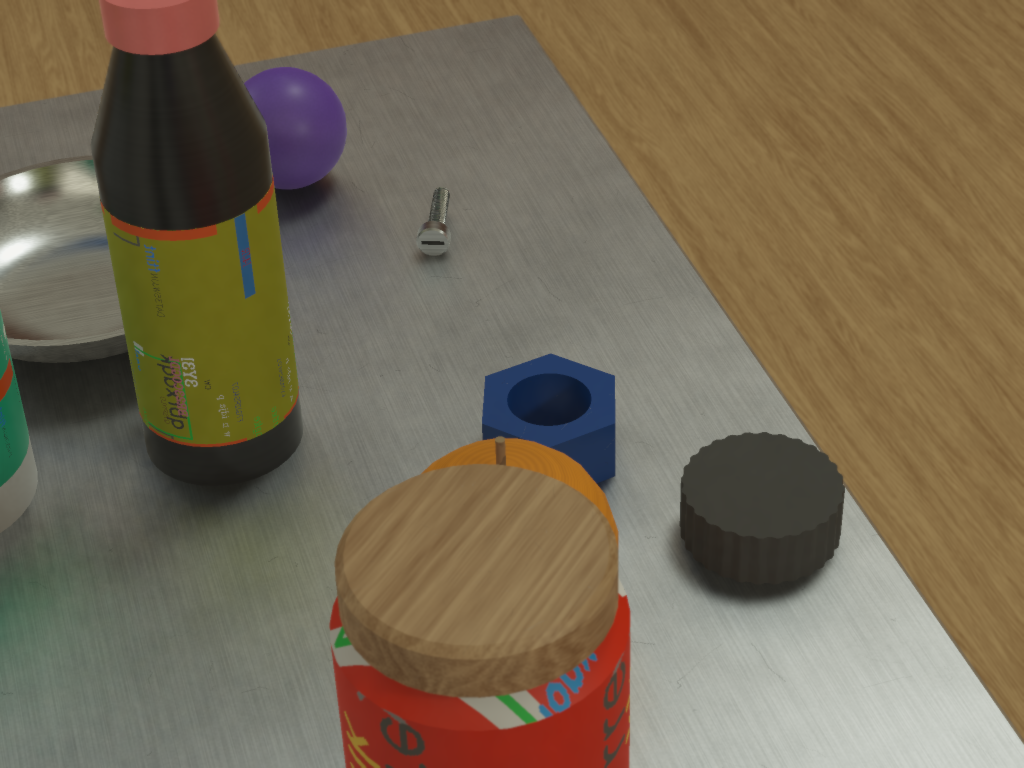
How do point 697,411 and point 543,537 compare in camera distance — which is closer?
point 543,537

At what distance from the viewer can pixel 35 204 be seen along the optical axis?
69.4 cm

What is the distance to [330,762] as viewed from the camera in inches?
20.09

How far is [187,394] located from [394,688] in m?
0.181

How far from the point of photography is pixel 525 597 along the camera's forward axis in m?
0.415

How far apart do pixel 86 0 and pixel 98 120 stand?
2064 mm

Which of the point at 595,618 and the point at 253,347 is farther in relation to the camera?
the point at 253,347

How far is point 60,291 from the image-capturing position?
0.670 metres

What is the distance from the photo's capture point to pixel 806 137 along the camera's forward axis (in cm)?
221.0

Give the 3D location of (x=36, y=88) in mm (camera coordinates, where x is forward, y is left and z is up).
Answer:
(2349, 552, 343)

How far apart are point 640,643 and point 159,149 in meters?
0.182

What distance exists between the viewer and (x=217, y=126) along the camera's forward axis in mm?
532

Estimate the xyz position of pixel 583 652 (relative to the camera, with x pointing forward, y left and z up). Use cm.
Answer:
(41.7, -1.5, -5.5)

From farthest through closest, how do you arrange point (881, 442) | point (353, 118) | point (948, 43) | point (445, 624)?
point (948, 43), point (881, 442), point (353, 118), point (445, 624)

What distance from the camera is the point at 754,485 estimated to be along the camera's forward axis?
0.563m

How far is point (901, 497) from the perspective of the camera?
1.740 metres

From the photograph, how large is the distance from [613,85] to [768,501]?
5.889ft

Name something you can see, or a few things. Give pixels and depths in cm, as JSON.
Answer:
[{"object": "bolt", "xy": [435, 227], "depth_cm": 68.0}, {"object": "bottle", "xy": [195, 246], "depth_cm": 54.4}]
